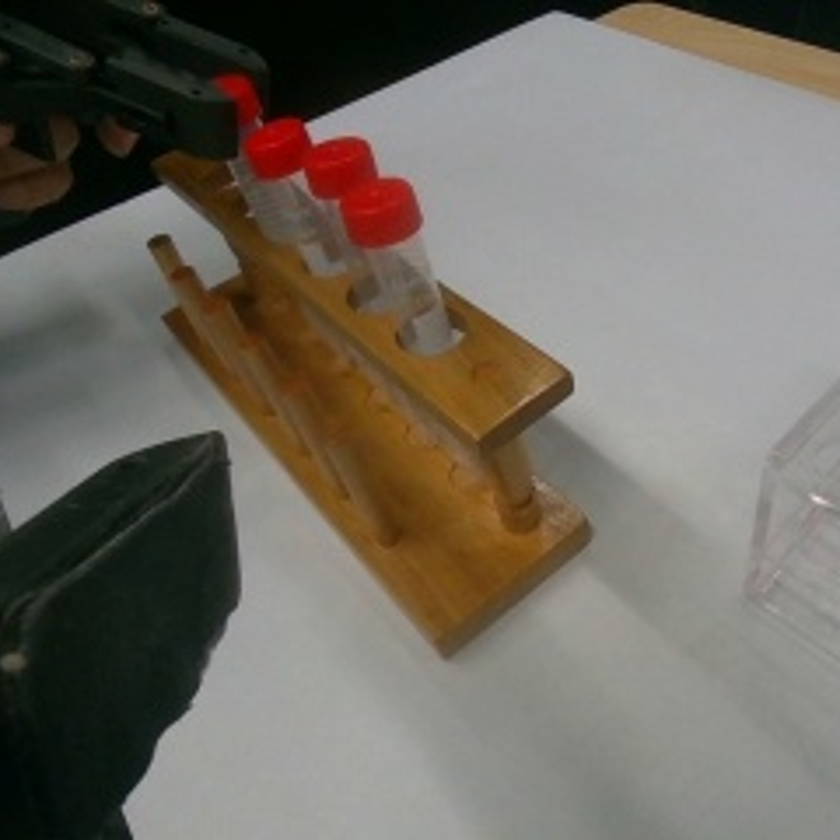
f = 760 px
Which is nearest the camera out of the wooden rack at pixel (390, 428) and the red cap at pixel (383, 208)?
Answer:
the red cap
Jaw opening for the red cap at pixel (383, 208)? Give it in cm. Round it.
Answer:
2 centimetres
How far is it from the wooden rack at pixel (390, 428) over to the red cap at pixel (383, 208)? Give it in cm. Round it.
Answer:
12 centimetres
